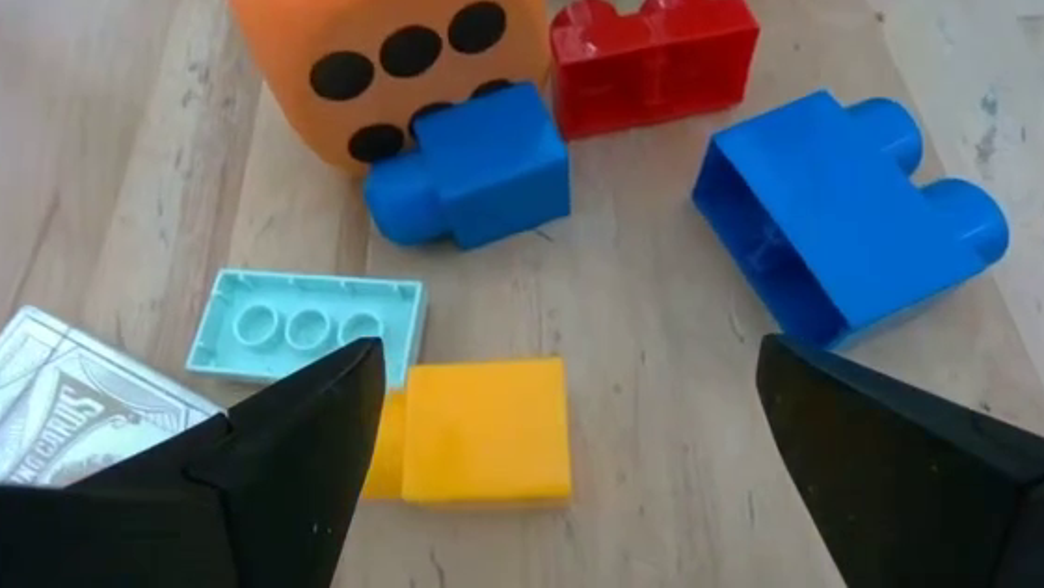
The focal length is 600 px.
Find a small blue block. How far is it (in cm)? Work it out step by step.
Position in the image: (469, 170)
Opposite edges: (369, 210), (562, 142)
Span in the image = sqrt((562 - 369)^2 + (210 - 142)^2) = 205 px
True span ≈ 5.9 cm
Distance from the camera = focal length * true span / span in the image = 600 * 5.9 / 205 = 17.3 cm
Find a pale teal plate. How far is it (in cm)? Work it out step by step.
Position in the image: (306, 326)
Opposite edges: (202, 322), (419, 336)
Span in the image = sqrt((419 - 202)^2 + (336 - 322)^2) = 217 px
True span ≈ 6.5 cm
Distance from the camera = focal length * true span / span in the image = 600 * 6.5 / 217 = 18.0 cm
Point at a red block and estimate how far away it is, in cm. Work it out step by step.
Position in the image: (652, 47)
Opposite edges: (555, 73), (758, 34)
Span in the image = sqrt((758 - 555)^2 + (73 - 34)^2) = 207 px
True span ≈ 6.4 cm
Distance from the camera = focal length * true span / span in the image = 600 * 6.4 / 207 = 18.6 cm
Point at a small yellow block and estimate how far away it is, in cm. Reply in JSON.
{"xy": [479, 434], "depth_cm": 13.7}
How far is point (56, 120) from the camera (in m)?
0.237
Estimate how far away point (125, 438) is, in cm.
15.6
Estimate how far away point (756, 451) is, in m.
0.158
